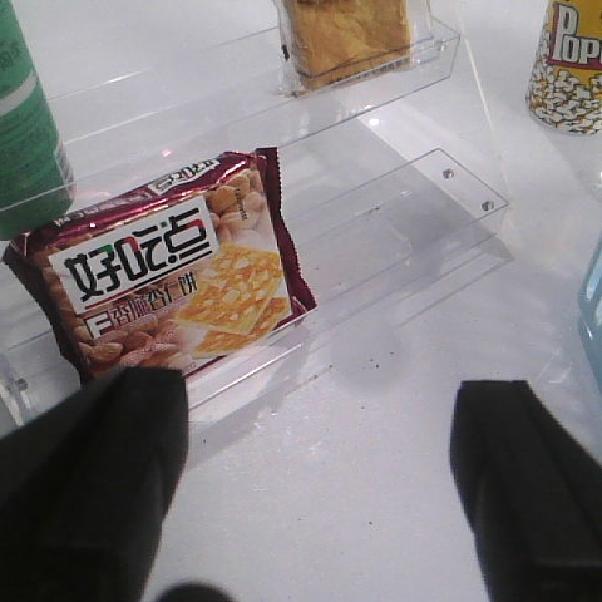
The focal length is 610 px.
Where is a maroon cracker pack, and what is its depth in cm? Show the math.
Location: (171, 275)
Edges: (52, 326), (285, 229)
Size in pixels = √((285 − 52)² + (326 − 229)²) = 252 px
Physical size ≈ 13.5 cm
Distance from the camera = focal length × physical size / size in pixels = 610 × 13.5 / 252 = 32.7 cm
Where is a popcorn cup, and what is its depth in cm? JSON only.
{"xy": [588, 36], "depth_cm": 49.4}
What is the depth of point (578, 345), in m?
0.418
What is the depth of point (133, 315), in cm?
32.6
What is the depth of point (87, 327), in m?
0.314
